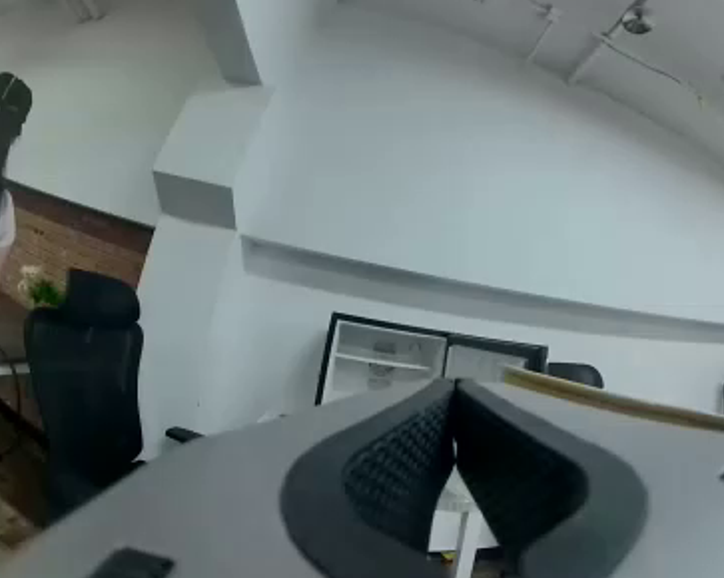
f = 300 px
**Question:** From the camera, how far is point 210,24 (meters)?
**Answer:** 0.91

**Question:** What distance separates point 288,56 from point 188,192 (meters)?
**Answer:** 0.84

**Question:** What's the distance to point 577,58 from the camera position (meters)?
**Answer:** 1.26

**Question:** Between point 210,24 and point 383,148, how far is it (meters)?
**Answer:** 0.93

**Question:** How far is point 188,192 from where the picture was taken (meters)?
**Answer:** 1.20

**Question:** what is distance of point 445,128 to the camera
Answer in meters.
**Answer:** 1.38

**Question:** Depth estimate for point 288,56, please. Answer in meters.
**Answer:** 1.30

